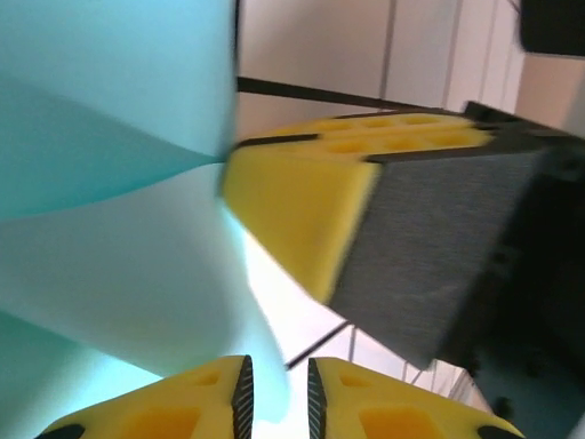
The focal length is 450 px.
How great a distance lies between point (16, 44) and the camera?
70 mm

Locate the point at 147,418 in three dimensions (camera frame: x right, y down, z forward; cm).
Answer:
(-2.3, 3.1, 7.0)

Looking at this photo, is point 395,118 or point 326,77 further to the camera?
point 326,77

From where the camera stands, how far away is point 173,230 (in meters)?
0.108

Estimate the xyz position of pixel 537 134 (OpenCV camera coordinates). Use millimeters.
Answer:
(59, -20, 110)

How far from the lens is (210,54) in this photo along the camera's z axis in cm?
10.7

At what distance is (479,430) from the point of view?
0.211 feet

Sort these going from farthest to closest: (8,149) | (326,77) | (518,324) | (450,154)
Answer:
(326,77) → (518,324) → (450,154) → (8,149)

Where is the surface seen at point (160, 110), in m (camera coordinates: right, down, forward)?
(-0.029, -0.024, 0.098)

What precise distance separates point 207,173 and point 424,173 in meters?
0.053

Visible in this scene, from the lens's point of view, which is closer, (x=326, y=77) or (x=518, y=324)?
(x=518, y=324)

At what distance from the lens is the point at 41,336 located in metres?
0.085

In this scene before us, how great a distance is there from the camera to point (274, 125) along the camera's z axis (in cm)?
13.5

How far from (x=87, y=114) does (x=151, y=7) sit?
2.7 centimetres

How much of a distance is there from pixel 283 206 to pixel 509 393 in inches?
2.84

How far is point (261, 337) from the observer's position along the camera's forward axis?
0.152 metres

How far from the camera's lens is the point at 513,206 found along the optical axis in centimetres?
10.0

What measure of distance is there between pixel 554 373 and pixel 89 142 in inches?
4.38

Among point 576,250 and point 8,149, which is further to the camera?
point 576,250

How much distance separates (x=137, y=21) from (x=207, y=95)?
0.082ft

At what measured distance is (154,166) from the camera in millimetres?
99

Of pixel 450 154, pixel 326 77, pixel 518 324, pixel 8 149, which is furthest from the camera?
pixel 326 77
